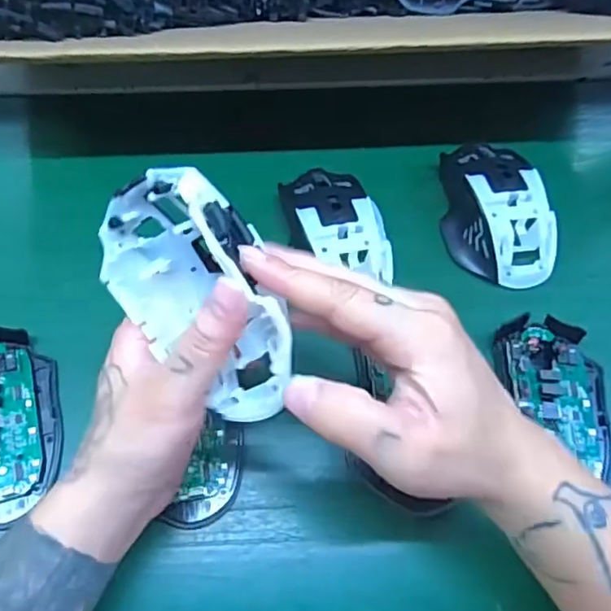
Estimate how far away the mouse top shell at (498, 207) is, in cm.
40.1
